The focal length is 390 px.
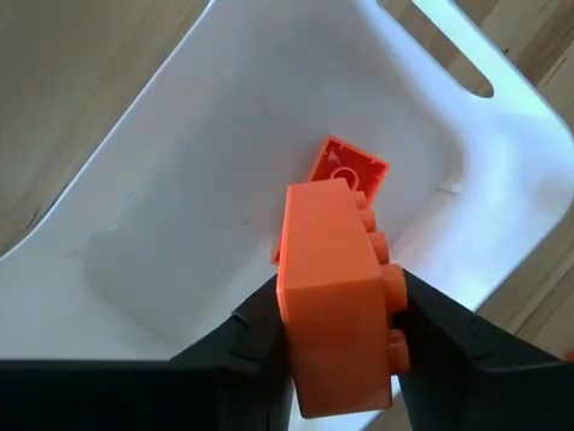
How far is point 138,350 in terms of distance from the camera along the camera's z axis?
0.209 meters

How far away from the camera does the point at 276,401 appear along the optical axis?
0.065m

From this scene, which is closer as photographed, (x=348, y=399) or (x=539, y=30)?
(x=348, y=399)

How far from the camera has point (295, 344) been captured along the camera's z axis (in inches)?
2.96

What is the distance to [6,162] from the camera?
196mm

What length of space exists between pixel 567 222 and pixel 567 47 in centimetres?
9.4

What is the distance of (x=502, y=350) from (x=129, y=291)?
0.627 feet

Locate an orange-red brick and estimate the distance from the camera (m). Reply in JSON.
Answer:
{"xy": [337, 298], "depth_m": 0.074}

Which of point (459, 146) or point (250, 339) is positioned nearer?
point (250, 339)

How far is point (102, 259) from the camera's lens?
0.677ft

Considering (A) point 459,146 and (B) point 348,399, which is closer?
(B) point 348,399

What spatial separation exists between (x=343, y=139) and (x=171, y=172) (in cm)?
8.9

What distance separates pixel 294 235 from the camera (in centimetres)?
9.5

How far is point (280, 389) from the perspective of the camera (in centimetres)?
6.7

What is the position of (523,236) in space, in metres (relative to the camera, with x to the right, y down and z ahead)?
(0.099, 0.009, 0.155)

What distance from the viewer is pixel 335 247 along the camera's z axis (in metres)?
0.086

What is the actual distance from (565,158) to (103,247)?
0.210 m

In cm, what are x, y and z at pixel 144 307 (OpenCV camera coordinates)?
(-7.6, 4.9, 21.1)
